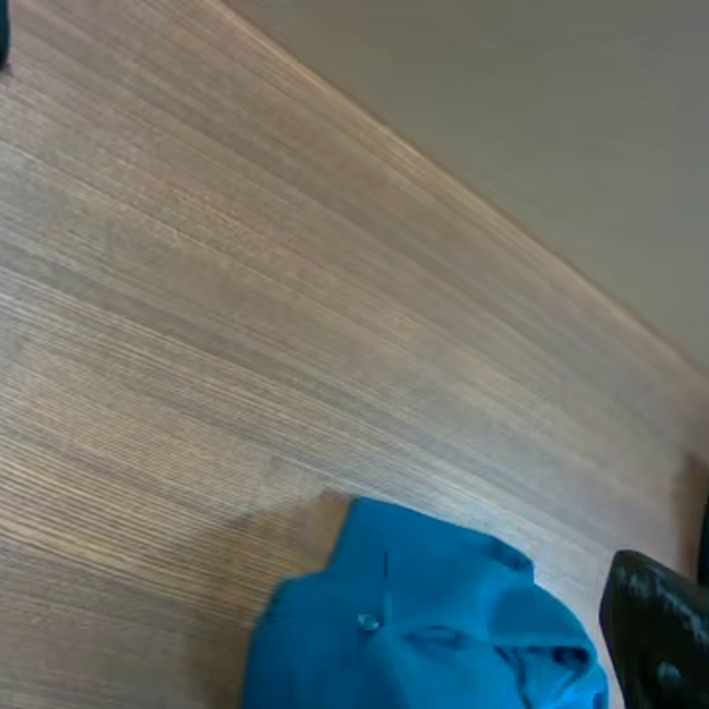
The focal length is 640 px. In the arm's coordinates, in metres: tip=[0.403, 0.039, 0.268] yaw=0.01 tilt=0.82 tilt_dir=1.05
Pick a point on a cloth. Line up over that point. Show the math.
Cloth: pixel (422, 627)
Spot straight below the gripper: (37, 521)
Error right in the picture ≈ 0.183 m
Error up in the picture ≈ -0.052 m
Picture right, in the arm's axes = (cos(yaw), sin(yaw)) = (cos(0.01), sin(0.01)) = (1.000, 0.010)
Picture up, in the arm's axes = (-sin(yaw), cos(yaw)) = (-0.010, 1.000)
Move = error right × picture right + error up × picture up = 0.183 × (1.000, 0.010) + (-0.052) × (-0.010, 1.000) = (0.184, -0.050) m
Target = tip + move = (0.403, 0.039) + (0.184, -0.050) = (0.587, -0.011) m
Length of the move = √(0.184² + (-0.050)²) = 0.191 m
Lined up before moving (within 0.02 m)? 0.191 ≥ 0.02, so no
